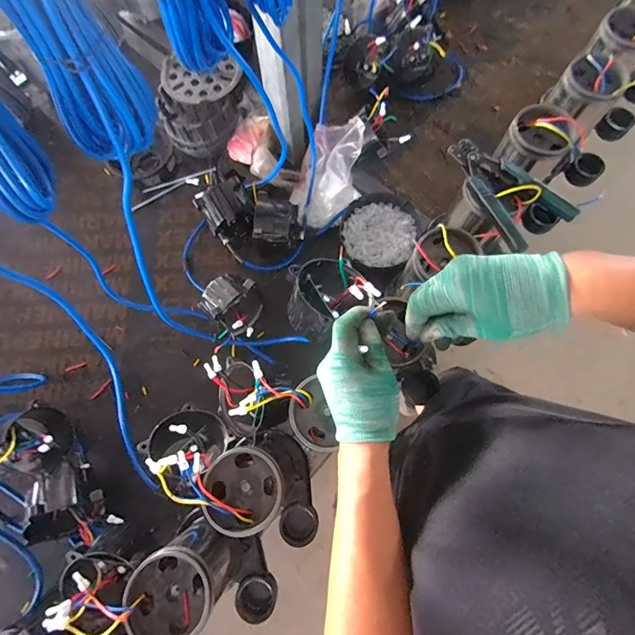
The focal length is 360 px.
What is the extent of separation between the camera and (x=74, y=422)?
60.0 centimetres

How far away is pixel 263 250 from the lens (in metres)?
0.680

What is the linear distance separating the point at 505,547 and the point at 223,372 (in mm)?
360

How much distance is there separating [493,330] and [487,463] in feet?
0.417

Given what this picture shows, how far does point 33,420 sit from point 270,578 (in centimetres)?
43.6

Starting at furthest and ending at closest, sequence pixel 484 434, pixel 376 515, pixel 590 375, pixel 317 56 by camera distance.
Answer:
pixel 590 375, pixel 317 56, pixel 484 434, pixel 376 515

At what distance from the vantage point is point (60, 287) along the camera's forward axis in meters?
0.668

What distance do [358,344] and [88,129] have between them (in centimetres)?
31.9

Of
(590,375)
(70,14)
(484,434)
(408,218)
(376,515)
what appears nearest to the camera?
(70,14)

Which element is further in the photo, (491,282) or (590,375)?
(590,375)

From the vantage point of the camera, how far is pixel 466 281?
12.15 inches

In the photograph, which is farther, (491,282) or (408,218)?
(408,218)

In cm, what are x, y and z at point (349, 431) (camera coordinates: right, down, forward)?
(3.2, 11.3, 36.0)

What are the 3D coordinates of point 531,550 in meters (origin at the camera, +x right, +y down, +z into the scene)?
(0.140, 0.153, 0.239)

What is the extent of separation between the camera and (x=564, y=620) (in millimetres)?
191

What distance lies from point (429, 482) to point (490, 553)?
12.0 cm

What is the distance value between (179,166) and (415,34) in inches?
20.83

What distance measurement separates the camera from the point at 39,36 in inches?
10.10

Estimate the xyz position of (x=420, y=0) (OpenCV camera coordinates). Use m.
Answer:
(0.214, -0.658, 0.757)

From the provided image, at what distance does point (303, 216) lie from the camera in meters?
0.682

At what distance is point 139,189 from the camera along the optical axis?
70.8 cm

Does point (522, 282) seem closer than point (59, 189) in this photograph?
Yes

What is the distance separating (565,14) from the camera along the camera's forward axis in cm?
82.1
